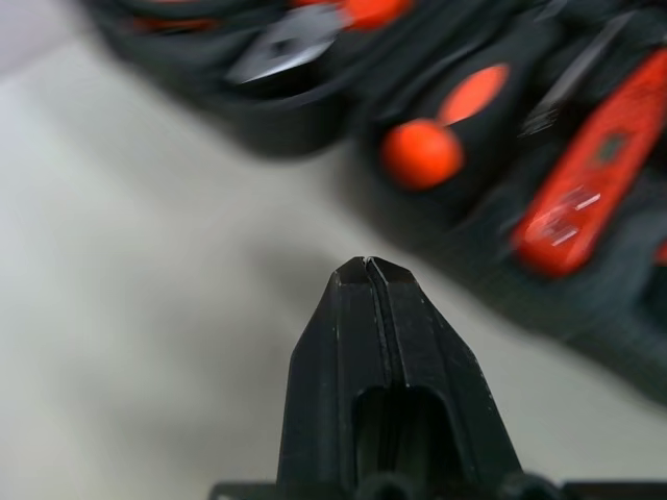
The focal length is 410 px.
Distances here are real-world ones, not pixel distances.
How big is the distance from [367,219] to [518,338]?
5.5 cm

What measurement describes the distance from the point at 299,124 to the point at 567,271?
0.281 ft

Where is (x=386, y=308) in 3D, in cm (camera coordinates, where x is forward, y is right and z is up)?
(7.1, 0.9, -1.0)

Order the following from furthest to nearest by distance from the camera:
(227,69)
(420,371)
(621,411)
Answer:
(227,69)
(621,411)
(420,371)

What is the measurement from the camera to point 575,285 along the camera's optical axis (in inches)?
3.95

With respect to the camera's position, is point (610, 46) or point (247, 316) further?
point (610, 46)

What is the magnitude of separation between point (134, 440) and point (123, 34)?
0.134m

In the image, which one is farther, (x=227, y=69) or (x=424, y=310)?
(x=227, y=69)

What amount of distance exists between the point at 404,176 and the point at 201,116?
0.083m

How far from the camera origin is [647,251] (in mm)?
103

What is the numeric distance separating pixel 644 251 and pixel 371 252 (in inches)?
2.77

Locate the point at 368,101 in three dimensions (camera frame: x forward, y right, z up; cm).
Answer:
(12.1, 1.0, 4.5)

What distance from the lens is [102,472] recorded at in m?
0.097

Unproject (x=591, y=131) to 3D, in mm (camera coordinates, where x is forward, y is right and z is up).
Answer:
(120, 76, 36)

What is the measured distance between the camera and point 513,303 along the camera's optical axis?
11.0 centimetres

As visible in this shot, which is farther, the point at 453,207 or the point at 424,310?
the point at 453,207

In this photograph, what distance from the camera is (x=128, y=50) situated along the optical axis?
151 millimetres

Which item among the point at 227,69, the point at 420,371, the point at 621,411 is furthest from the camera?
the point at 227,69

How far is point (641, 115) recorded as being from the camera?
0.402 ft

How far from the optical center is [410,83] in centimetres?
12.7

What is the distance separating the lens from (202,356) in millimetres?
110

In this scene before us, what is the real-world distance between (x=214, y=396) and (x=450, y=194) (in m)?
0.084

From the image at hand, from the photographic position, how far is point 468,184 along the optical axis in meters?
0.117
